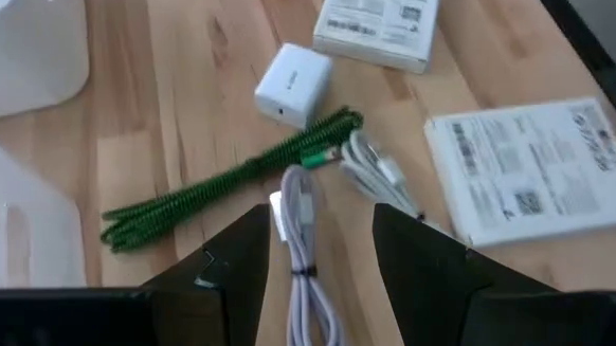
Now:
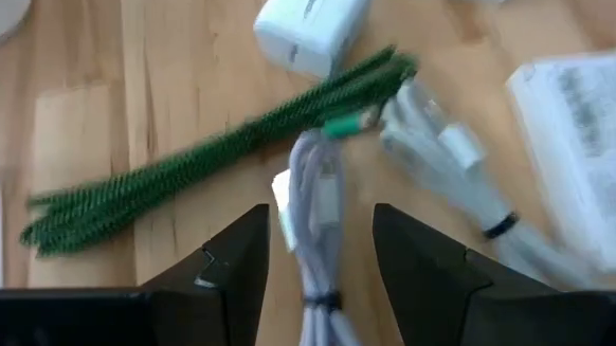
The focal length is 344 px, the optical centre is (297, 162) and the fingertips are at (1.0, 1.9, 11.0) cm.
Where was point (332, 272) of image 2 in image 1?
[310, 253]
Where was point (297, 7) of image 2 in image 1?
[283, 84]
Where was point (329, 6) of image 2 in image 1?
[304, 82]
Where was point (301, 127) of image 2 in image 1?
[288, 161]
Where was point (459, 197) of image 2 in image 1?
[392, 203]
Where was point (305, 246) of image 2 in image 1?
[294, 238]
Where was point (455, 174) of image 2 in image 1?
[388, 189]
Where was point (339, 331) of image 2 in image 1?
[314, 290]
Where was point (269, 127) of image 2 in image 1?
[266, 161]
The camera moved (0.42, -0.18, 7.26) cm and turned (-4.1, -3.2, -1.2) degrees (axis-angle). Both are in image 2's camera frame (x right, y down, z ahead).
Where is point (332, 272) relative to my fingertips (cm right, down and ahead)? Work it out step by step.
Match in image 1: (310, 253)
Lens distortion: small
Without the rotation = (310, 253) rotated by (4.1, 3.2, 1.2) degrees = (327, 228)
Disparity in y = 228 − 272 = -44 px
Pixels from centre = 228 − 162 = 66 px
Depth = (focal length × move down − pixels from centre × move ahead) ÷ disparity = (344 × (-0.18) − 66 × 7.26) ÷ (-44) = (-61.92 − 479.16) ÷ (-44) = -541.08 ÷ (-44) = 12.3 cm
Right of the camera = (x − centre x) × depth ÷ focal length = (332 − 297) × 12.3 ÷ 344 = 1.3 cm
Down from the camera = (y − centre y) × depth ÷ focal length = (272 − 162) × 12.3 ÷ 344 = 3.9 cm
Offset = (right, down, depth) − fingertips = (1.3, 3.9, 12.3) − (1.0, 1.9, 11.0) = (0.3, 2.0, 1.3) cm
Would the fingertips close on that exact spot? no
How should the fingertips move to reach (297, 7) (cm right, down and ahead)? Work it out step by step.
Match in image 1: (283, 84)
Lens distortion: small
Without the rotation = (283, 84) rotated by (4.1, 3.2, 1.2) degrees = (304, 58)
Disparity in y = 58 − 7 = 51 px
Pixels from centre = 58 − 162 = -104 px
Depth = (focal length × move down − pixels from centre × move ahead) ÷ disparity = (344 × (-0.18) − (-104) × 7.26) ÷ 51 = (-61.92 − (-755.04)) ÷ 51 = 693.12 ÷ 51 = 13.6 cm
Right of the camera = (x − centre x) × depth ÷ focal length = (297 − 297) × 13.6 ÷ 344 = 0.0 cm
Down from the camera = (y − centre y) × depth ÷ focal length = (7 − 162) × 13.6 ÷ 344 = -6.1 cm
Offset = (right, down, depth) − fingertips = (0.0, -6.1, 13.6) − (1.0, 1.9, 11.0) = (-1.0, -8.0, 2.6) cm
Would the fingertips close on that exact spot? no
